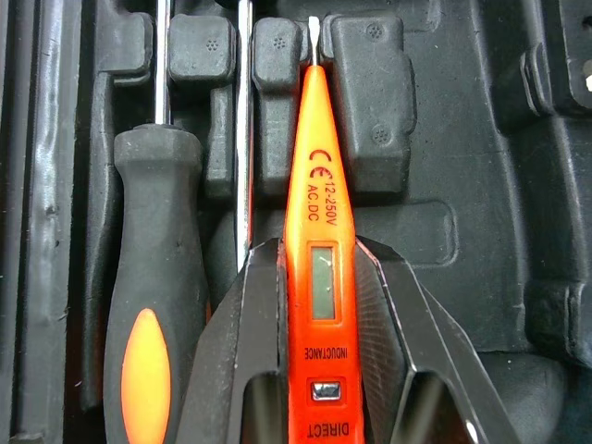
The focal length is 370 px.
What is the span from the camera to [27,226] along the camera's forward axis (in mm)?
92

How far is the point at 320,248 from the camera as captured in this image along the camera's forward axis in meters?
0.09

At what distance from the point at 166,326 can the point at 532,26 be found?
12.3cm

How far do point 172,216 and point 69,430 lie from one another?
57 mm

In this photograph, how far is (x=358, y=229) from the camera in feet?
0.36

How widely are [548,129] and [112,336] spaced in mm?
125

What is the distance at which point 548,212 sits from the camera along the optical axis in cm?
10.1

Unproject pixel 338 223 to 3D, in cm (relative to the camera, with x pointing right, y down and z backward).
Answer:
(1.1, 0.1, -9.3)

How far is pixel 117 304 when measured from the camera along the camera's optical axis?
8.7 cm

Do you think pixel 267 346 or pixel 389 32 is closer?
pixel 267 346

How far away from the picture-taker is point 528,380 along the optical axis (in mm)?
106

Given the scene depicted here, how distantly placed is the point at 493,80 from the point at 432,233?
0.171 ft

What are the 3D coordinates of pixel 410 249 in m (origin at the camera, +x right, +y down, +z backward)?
(0.035, 0.009, -0.112)

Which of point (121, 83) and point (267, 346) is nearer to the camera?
point (267, 346)

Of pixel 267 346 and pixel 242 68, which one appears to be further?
pixel 242 68

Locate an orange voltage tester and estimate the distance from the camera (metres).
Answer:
(315, 214), 0.093 metres

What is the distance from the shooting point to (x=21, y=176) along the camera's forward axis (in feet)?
0.31

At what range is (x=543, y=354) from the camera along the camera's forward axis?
0.342ft
